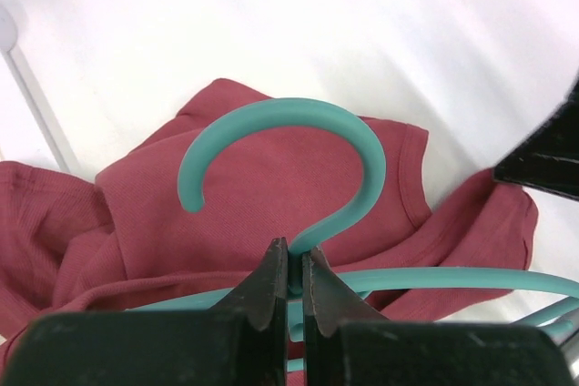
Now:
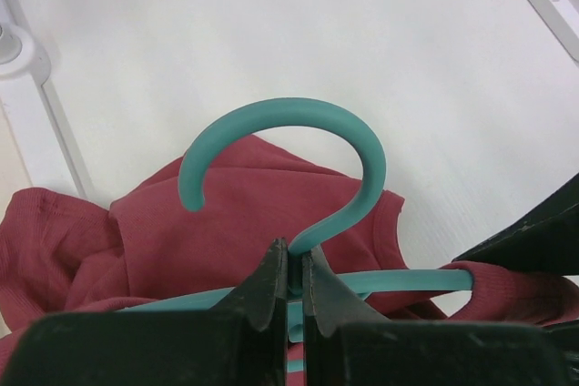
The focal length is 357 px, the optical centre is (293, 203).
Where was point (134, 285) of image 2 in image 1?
[130, 266]
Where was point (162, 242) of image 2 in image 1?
[157, 213]
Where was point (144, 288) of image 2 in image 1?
[141, 267]
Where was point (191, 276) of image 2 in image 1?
[195, 251]
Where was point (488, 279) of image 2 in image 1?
moved
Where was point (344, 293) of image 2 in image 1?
on the gripper
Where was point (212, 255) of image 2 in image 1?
[217, 226]
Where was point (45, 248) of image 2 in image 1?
[24, 229]
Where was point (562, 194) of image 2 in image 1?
moved
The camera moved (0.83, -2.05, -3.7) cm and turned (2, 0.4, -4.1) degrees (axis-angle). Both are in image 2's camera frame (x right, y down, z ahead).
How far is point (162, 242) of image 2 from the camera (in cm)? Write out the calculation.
Same point in image 1: (157, 213)
Lens distortion: small
Without the rotation = (157, 213) rotated by (-2, -0.4, 4.1) degrees = (153, 216)
Parallax in y = 216 - 242 = -26 px
Pixels from centre = 216 - 203 = 13 px
Depth = (focal length * move down - pixels from centre * move ahead) / parallax = (357 * (-2.05) - 13 * (-3.7)) / (-26) = (-731.85 - (-48.1)) / (-26) = -683.75 / (-26) = 26.3 cm
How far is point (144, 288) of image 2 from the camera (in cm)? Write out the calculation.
Same point in image 1: (141, 267)
Lens distortion: small
Without the rotation = (141, 267) rotated by (-2, -0.4, 4.1) degrees = (132, 269)
Parallax in y = 269 - 288 = -19 px
Pixels from centre = 269 - 203 = 66 px
Depth = (focal length * move down - pixels from centre * move ahead) / parallax = (357 * (-2.05) - 66 * (-3.7)) / (-19) = (-731.85 - (-244.2)) / (-19) = -487.65 / (-19) = 25.7 cm
